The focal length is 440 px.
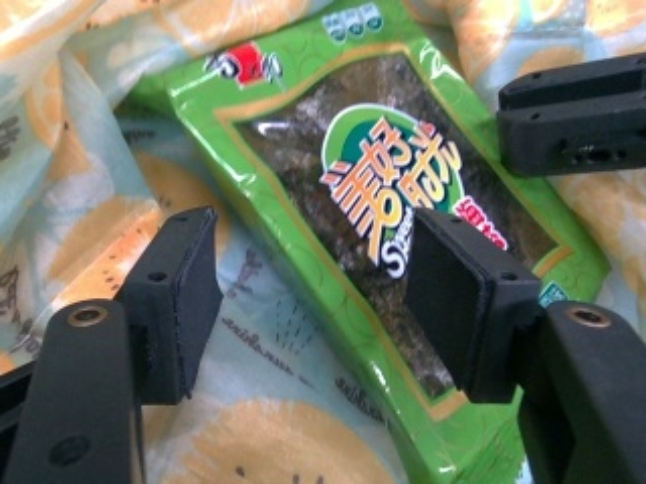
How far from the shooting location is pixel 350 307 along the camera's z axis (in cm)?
11.2

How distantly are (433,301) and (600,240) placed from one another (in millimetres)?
96

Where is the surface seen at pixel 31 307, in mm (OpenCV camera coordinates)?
(-61, 14, 87)

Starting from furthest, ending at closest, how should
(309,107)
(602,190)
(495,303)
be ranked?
1. (602,190)
2. (309,107)
3. (495,303)

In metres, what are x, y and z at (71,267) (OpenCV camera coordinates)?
(-0.055, 0.006, 0.092)

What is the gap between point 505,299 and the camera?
0.074m

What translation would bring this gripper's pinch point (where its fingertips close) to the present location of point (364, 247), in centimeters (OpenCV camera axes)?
(1.1, -0.6, 0.7)

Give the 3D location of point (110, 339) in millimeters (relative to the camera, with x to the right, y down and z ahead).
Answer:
(-30, 14, 59)

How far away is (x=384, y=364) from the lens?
110 millimetres

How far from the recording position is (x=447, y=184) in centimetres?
14.1

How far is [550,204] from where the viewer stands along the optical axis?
0.155 metres

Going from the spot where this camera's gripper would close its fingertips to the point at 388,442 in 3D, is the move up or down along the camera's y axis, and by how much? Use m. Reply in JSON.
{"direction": "down", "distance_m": 0.042}

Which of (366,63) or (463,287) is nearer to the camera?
(463,287)

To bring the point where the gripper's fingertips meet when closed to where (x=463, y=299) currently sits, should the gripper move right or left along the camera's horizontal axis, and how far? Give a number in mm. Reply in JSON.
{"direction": "right", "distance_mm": 25}

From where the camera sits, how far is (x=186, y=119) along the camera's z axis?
11.0 cm

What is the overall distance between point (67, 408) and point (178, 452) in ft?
0.155

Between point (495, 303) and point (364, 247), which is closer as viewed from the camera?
point (495, 303)

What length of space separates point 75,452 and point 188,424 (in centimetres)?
4.9

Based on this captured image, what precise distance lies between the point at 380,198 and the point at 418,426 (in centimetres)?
6.2

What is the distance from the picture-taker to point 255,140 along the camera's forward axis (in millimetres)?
118

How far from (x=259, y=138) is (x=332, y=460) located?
0.271ft

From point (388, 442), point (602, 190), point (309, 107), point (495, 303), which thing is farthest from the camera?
point (602, 190)

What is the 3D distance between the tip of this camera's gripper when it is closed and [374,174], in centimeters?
3.6

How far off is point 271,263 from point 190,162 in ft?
0.127

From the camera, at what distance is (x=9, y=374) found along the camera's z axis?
0.059 meters

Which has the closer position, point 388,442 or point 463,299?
point 463,299

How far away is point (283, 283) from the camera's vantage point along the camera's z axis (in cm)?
12.3
